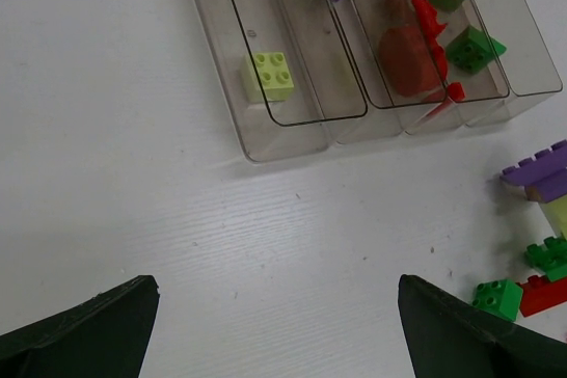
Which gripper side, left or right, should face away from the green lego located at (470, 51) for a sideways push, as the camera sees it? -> left
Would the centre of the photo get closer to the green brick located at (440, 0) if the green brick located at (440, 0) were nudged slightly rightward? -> no
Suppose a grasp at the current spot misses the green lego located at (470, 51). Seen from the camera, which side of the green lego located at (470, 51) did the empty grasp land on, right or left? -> left
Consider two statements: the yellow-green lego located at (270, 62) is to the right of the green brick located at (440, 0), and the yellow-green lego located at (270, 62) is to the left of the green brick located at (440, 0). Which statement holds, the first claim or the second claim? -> the second claim
